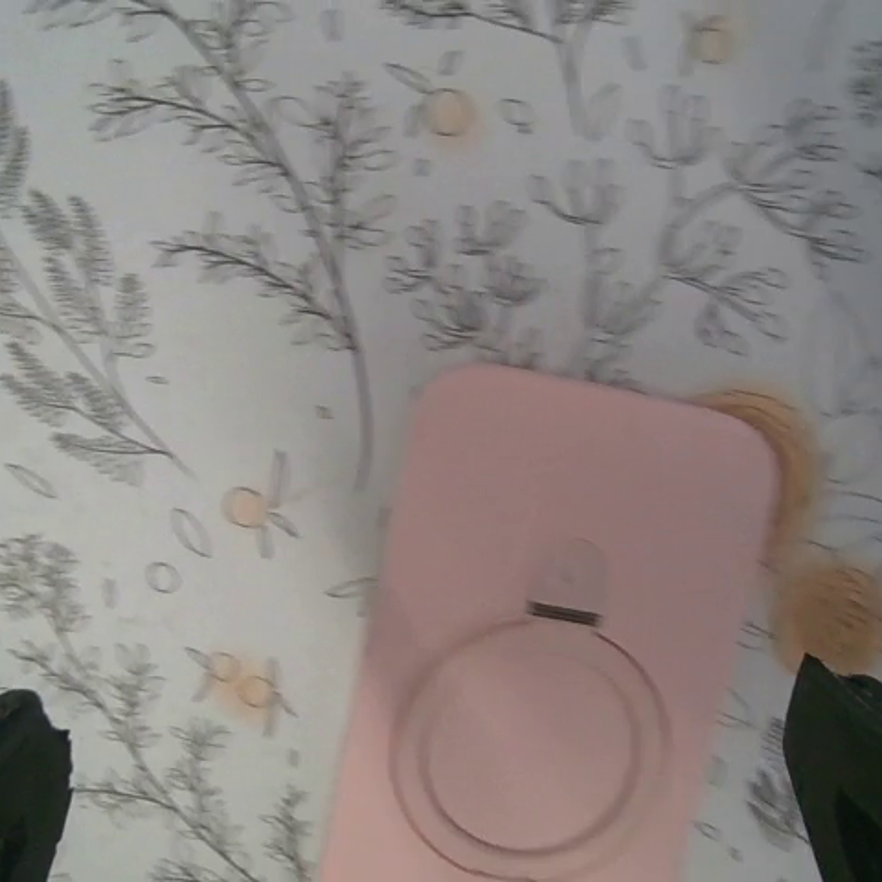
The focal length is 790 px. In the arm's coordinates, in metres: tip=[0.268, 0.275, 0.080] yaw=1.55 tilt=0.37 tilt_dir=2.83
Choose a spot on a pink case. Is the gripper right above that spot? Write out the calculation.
Pink case: pixel (587, 495)
Spot straight below the gripper: (409, 580)
Error right in the picture ~ 0.038 m
Error up in the picture ~ 0.018 m
Picture right, in the arm's axes = (cos(yaw), sin(yaw)) = (cos(1.55), sin(1.55)) = (0.021, 1.000)
Picture up, in the arm's axes = (-sin(yaw), cos(yaw)) = (-1.000, 0.021)
Move = error right * picture right + error up * picture up = 0.038 * (0.021, 1.000) + 0.018 * (-1.000, 0.021) = (-0.017, 0.038) m
Goal = tip + move = (0.268, 0.275) + (-0.017, 0.038) = (0.251, 0.313) m
Length of the move = sqrt((-0.017)**2 + 0.038**2) = 0.042 m
Lined up (within 0.02 m)? 0.042 >= 0.02, so no
